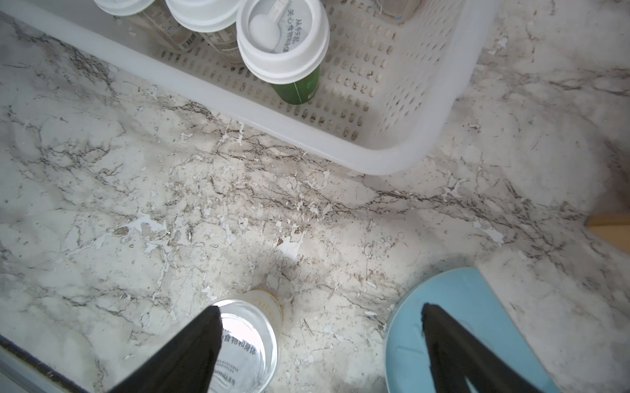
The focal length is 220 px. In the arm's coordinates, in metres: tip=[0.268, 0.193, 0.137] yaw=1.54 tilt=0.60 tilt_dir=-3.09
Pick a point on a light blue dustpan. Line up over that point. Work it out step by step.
Light blue dustpan: pixel (477, 323)
Going straight down, the gripper lands at: (324, 266)
Gap right in the picture ~ 0.143 m
Gap up in the picture ~ -0.046 m
Picture right, in the arm's axes = (cos(yaw), sin(yaw)) = (cos(1.54), sin(1.54)) = (0.031, 1.000)
Picture up, in the arm's axes = (-sin(yaw), cos(yaw)) = (-1.000, 0.031)
Move = gap right * picture right + gap up * picture up = 0.143 * (0.031, 1.000) + (-0.046) * (-1.000, 0.031) = (0.050, 0.142) m
Goal = tip + move = (0.268, 0.193) + (0.050, 0.142) = (0.318, 0.335) m
Distance to move = sqrt(0.050**2 + 0.142**2) = 0.151 m
Lined up before moving (within 0.02 m)? 0.151 >= 0.02, so no
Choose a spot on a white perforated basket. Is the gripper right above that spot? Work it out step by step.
White perforated basket: pixel (392, 160)
Going straight down, the gripper lands at: (324, 266)
Gap right in the picture ~ 0.041 m
Gap up in the picture ~ 0.073 m
Picture right, in the arm's axes = (cos(yaw), sin(yaw)) = (cos(1.54), sin(1.54)) = (0.031, 1.000)
Picture up, in the arm's axes = (-sin(yaw), cos(yaw)) = (-1.000, 0.031)
Move = gap right * picture right + gap up * picture up = 0.041 * (0.031, 1.000) + 0.073 * (-1.000, 0.031) = (-0.072, 0.043) m
Goal = tip + move = (0.268, 0.193) + (-0.072, 0.043) = (0.196, 0.236) m
Distance to move = sqrt((-0.072)**2 + 0.043**2) = 0.084 m
Lined up (within 0.02 m)? 0.084 >= 0.02, so no
